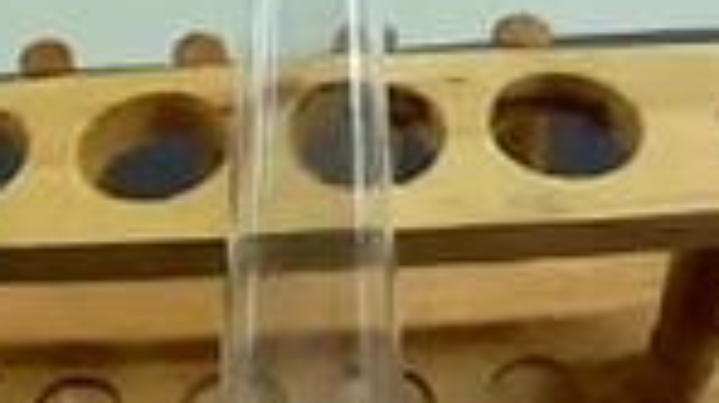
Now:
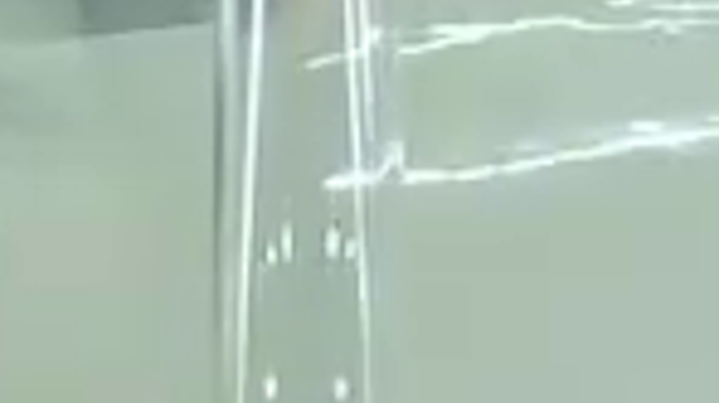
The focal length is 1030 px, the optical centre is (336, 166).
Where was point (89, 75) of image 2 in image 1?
out of view
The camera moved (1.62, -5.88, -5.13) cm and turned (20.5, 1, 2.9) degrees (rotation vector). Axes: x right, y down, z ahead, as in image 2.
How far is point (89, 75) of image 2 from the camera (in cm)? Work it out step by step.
Same point in image 1: out of view, so can't triangulate
Estimated depth: about 350.9 cm
